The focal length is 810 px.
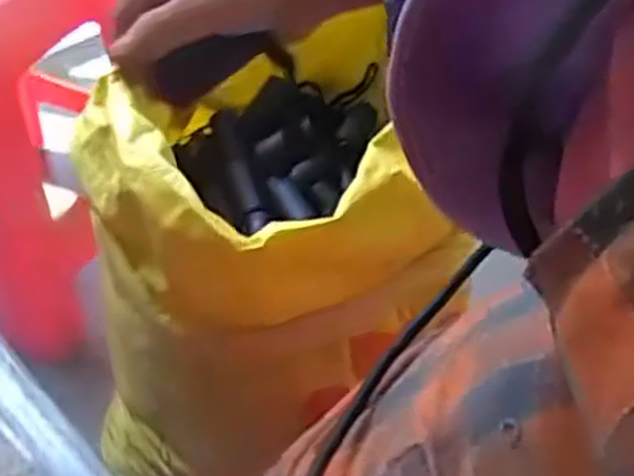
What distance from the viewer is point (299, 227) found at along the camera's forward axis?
51.2cm

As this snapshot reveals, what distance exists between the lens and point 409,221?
56.1 centimetres

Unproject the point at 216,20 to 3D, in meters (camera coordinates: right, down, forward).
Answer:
(-0.048, -0.100, 0.390)

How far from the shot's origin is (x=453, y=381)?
10.31 inches

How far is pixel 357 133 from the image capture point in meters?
0.842

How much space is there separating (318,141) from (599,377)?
2.295 feet

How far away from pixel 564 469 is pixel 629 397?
70 millimetres

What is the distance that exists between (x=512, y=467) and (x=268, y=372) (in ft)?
1.426

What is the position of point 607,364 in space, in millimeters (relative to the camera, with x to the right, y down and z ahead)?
(52, 23, 149)

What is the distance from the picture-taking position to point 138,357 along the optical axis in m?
0.755

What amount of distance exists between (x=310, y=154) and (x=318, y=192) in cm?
4.2

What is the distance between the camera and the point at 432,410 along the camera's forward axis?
0.860ft

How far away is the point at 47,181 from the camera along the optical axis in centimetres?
154.1

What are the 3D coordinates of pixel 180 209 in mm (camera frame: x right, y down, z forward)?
(-88, -17, 515)

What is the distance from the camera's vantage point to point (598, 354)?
151 millimetres

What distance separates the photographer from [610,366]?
0.148 meters
